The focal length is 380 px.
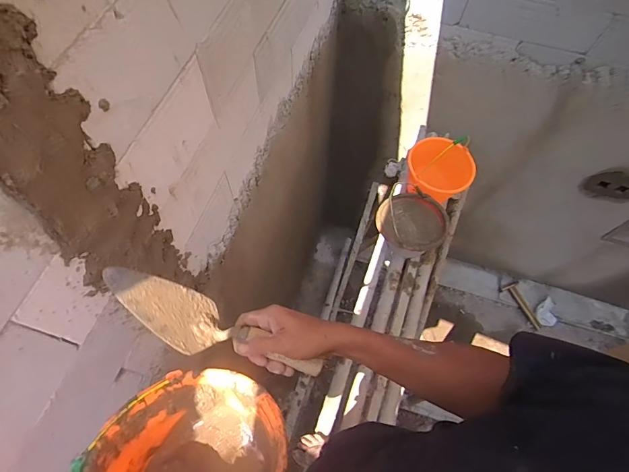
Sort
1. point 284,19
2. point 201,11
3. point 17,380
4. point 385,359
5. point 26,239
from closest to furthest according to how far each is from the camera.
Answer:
point 385,359 → point 26,239 → point 17,380 → point 201,11 → point 284,19

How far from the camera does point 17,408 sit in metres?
0.598

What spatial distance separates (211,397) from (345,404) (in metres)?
0.804

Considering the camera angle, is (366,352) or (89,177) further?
(89,177)

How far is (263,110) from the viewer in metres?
1.286

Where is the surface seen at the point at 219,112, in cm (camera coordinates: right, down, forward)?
(-24.4, -31.4, 96.3)

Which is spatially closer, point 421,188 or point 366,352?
point 366,352

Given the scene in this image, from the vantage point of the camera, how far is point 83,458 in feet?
1.803

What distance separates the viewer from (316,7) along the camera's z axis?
5.080 feet

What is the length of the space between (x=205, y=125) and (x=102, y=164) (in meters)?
0.349

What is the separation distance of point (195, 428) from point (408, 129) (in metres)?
2.064

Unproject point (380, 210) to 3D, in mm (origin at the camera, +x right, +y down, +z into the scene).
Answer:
(269, -105, 1527)

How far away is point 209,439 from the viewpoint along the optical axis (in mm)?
707

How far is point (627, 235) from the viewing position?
2.040 m

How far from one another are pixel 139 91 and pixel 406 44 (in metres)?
1.662

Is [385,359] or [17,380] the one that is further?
[17,380]

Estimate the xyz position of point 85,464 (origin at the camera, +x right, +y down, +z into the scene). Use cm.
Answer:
(-33.3, 33.1, 54.7)

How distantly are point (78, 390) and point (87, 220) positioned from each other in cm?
37.2

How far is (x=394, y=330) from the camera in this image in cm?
148.0

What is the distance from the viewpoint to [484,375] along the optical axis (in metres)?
0.426

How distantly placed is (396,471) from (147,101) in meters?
0.684

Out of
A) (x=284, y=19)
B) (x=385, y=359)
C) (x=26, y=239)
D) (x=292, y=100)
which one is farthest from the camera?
(x=292, y=100)

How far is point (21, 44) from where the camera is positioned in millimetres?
423
